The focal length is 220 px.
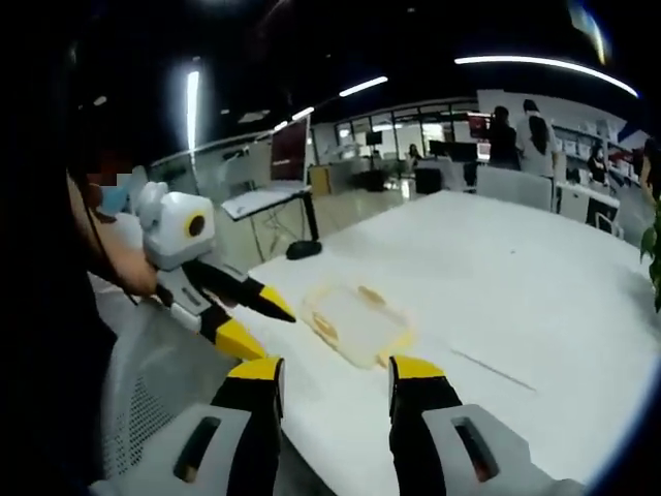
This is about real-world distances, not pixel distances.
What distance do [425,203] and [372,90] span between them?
5454mm

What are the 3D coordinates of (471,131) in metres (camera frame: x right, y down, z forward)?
(1.948, -1.738, 2.283)

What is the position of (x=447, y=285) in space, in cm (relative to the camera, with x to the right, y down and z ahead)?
(21.5, 5.9, 37.1)

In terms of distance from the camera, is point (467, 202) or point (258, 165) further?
point (258, 165)

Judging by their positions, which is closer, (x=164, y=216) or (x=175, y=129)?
(x=164, y=216)

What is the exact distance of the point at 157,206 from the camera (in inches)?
6.05

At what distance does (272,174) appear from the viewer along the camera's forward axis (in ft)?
2.885

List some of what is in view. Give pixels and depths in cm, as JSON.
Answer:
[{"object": "monitor", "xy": [289, 150], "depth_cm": 71.6}, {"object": "container", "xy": [356, 322], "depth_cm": 33.2}]

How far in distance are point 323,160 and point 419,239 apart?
531.0 cm

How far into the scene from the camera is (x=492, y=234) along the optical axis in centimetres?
53.3

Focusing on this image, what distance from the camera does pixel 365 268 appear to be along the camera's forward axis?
0.481 meters

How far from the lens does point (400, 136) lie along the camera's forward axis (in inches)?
191.79

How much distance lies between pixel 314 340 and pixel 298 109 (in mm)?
5870

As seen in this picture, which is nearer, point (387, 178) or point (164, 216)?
point (164, 216)

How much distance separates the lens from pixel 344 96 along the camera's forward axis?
451.9 centimetres

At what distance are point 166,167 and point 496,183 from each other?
634.9 cm

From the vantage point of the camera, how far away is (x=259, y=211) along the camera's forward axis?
0.614 m

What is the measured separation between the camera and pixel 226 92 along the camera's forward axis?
9.859 feet
